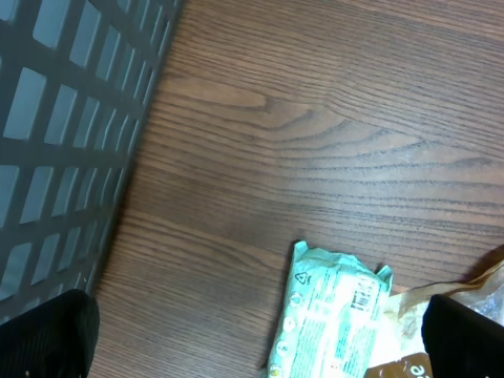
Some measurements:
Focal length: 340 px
If the image were mirrored left to right before planning, on which side, right or left, would the grey basket located at <40, 68> appear?
Right
To spot the teal packet located at <336, 294> near the end of an edge-to-edge sweep of the photo, should the sweep begin at the right or left edge?
Left
